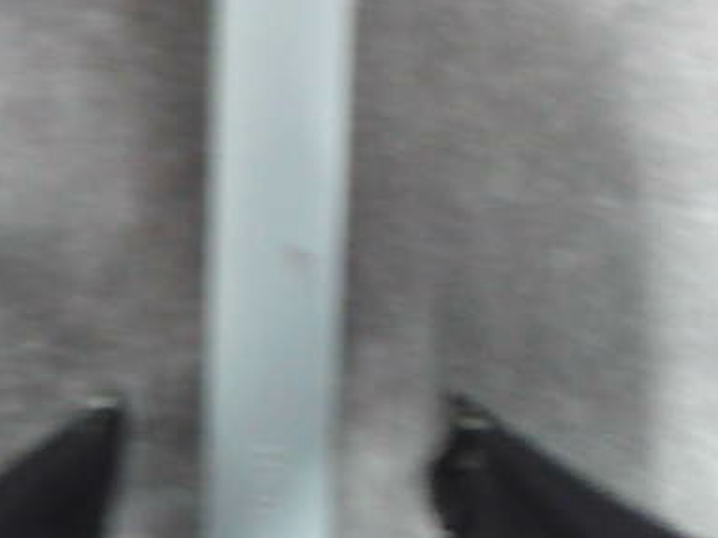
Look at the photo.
When you look at this photo, can you tell me which of the two, the surface at 664,497 or the surface at 288,333, is positioned farther away from the camera that took it?
(A) the surface at 664,497
(B) the surface at 288,333
=> (A) the surface at 664,497
please estimate depth for the grey handle at 273,274
(A) 122 mm
(B) 192 mm
(C) 78 mm
(D) 301 mm
=> (A) 122 mm
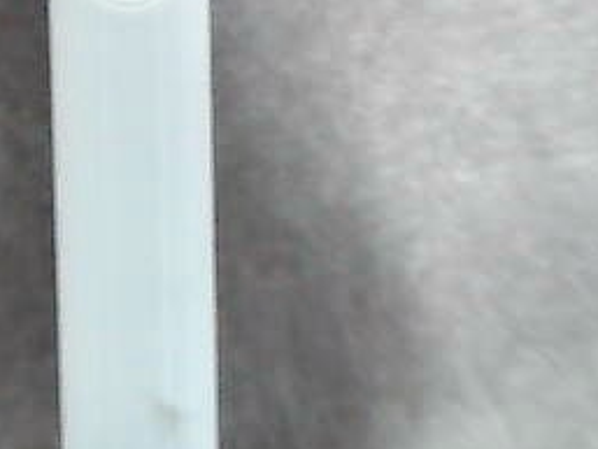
When you look at this photo, can you tell me which of the two, the grey handle at 131,257 or the surface at 459,24, is positioned farther away from the camera that took it?
(A) the grey handle at 131,257
(B) the surface at 459,24
=> (B) the surface at 459,24
please estimate depth for the surface at 534,431
(A) 305 mm
(B) 150 mm
(C) 74 mm
=> (B) 150 mm
